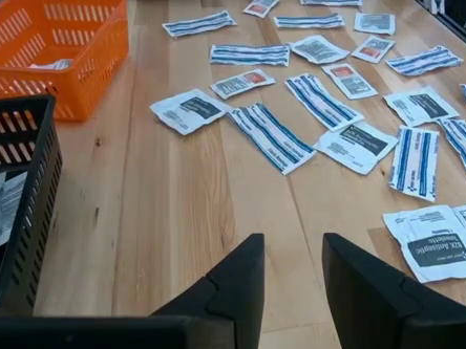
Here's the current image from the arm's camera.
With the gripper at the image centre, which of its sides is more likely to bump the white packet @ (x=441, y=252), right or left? right
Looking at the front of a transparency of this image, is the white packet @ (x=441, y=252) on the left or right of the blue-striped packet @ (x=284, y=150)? right
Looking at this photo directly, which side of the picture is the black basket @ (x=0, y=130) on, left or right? left
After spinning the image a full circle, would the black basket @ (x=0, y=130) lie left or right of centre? left
